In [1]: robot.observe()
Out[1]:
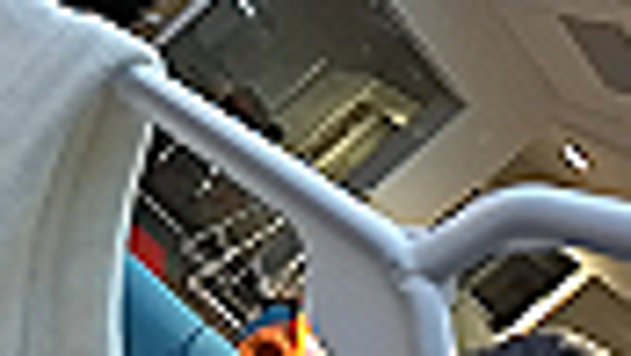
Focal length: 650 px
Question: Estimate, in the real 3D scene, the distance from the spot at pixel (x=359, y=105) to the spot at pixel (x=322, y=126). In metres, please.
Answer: 0.27m

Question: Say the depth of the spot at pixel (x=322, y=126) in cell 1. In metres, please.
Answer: 4.22m

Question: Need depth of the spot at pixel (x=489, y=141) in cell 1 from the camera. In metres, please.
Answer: 4.24m

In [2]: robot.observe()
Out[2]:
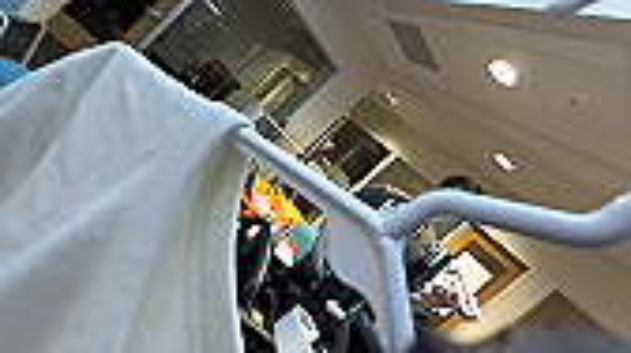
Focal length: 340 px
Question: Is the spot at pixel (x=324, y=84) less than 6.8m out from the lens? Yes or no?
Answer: yes

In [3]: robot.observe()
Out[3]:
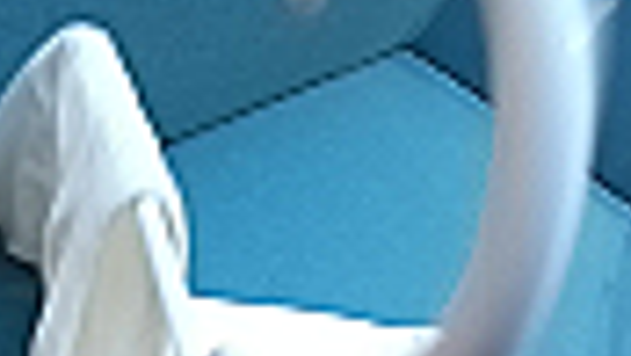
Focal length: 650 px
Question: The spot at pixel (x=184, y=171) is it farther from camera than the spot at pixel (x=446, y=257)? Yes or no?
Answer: no

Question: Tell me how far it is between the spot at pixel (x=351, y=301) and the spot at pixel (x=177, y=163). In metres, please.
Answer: 0.22m

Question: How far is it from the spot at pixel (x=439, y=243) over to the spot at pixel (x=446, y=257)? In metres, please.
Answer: 0.02m

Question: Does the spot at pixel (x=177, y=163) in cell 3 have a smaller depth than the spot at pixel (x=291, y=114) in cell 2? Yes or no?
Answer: yes

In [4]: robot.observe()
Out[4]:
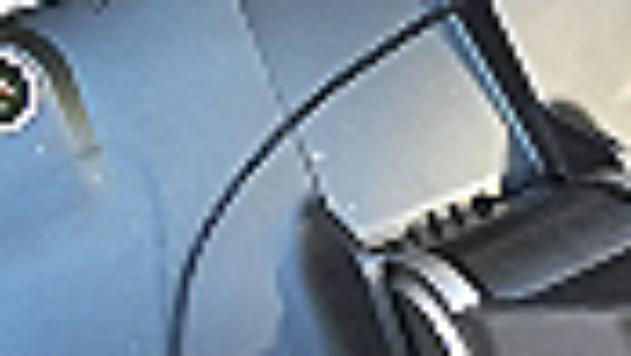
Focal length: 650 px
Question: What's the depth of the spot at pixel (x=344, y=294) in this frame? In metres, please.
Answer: 0.40m

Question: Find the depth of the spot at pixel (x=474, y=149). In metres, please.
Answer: 0.50m

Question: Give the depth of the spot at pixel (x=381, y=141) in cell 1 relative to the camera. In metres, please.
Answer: 4.24m

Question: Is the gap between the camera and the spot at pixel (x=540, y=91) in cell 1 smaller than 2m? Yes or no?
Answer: no

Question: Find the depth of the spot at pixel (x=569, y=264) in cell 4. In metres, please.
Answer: 0.36m

